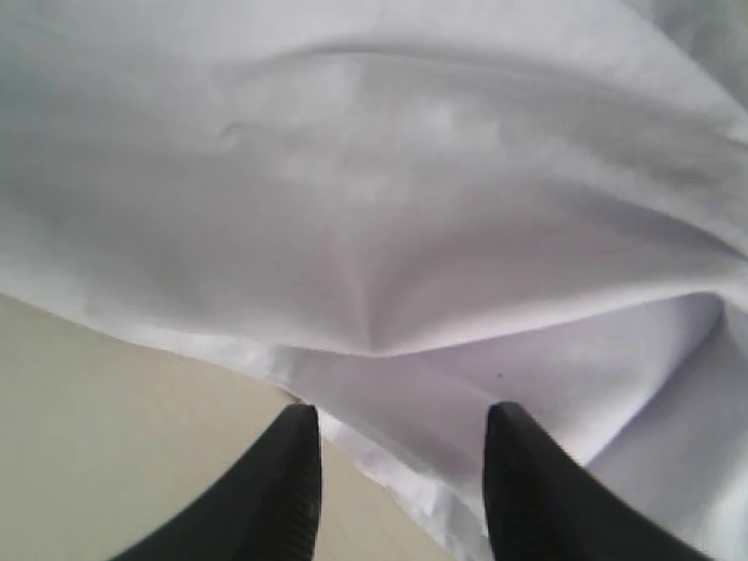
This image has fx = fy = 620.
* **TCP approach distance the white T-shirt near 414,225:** 3 in
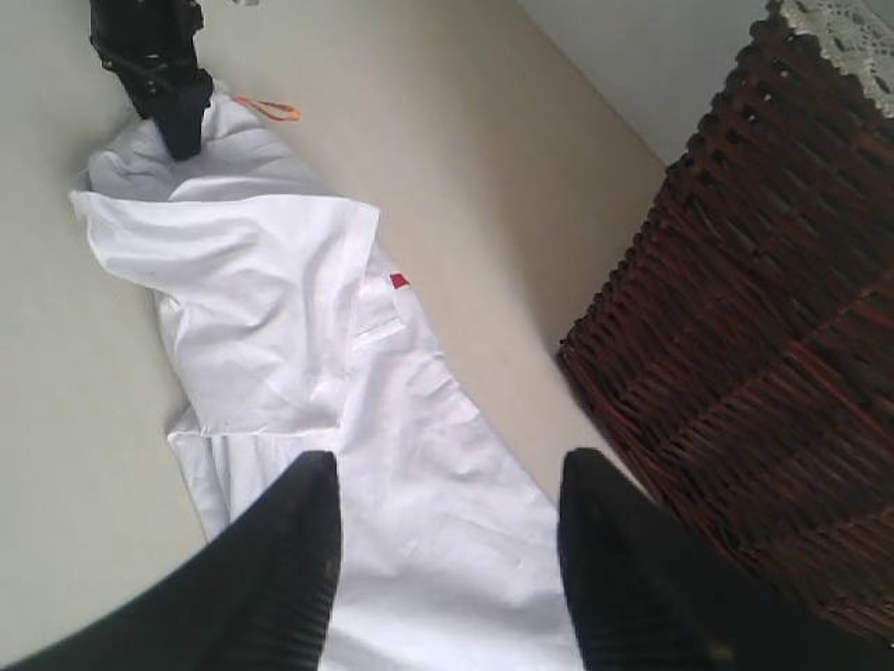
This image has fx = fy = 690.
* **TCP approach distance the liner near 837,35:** 8 in
